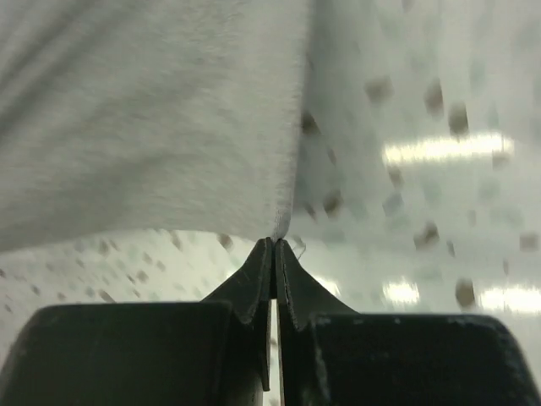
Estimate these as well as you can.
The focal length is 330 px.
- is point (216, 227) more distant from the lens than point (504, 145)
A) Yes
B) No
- A
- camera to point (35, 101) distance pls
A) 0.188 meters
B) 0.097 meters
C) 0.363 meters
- C
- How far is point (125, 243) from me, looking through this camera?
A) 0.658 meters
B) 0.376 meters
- B
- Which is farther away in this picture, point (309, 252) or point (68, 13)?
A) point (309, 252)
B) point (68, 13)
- B
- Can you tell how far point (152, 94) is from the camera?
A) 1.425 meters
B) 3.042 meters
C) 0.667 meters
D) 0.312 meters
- D
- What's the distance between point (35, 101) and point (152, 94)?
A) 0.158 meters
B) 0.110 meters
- A
